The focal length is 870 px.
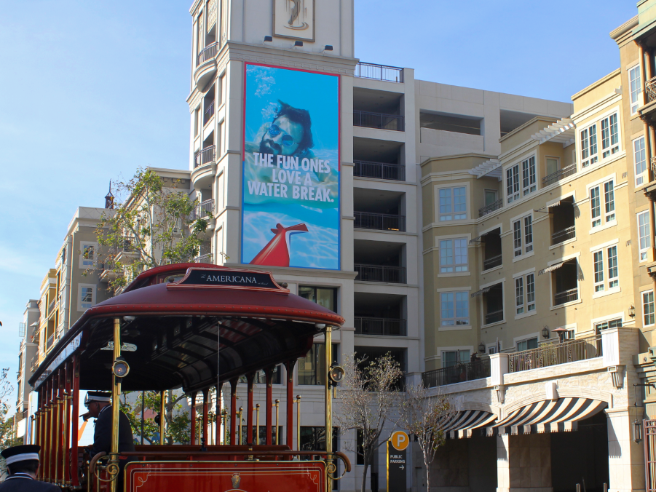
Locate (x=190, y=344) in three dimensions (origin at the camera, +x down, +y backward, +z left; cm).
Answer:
(165, -1452, 230)

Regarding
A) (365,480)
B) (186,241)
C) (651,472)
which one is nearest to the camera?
(651,472)

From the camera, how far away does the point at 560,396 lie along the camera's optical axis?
33.8m

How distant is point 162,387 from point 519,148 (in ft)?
93.7

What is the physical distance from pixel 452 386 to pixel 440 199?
11.5m

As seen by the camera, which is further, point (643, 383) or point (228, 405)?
point (228, 405)

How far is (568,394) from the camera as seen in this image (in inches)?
1309

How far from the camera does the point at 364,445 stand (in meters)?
40.4

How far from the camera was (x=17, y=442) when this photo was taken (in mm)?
64050

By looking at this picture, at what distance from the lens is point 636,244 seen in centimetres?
3219

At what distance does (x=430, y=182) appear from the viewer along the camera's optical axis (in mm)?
49099

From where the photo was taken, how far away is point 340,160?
4668 cm

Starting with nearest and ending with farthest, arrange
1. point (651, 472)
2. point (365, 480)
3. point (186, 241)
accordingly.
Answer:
point (651, 472), point (186, 241), point (365, 480)

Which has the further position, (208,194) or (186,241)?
(208,194)

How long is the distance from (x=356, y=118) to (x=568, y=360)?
23286 millimetres

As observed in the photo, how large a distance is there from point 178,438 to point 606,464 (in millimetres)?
22062

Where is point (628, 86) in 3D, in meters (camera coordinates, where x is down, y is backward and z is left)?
(-6.11, -33.14, -11.54)

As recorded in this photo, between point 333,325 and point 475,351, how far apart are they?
35.1m

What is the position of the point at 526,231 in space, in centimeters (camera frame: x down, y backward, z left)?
(-69, -4188, -959)

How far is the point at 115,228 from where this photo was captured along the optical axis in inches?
1356

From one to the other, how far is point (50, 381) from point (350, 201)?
106 feet

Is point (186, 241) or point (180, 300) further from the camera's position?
point (186, 241)

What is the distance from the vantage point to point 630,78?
3314 centimetres
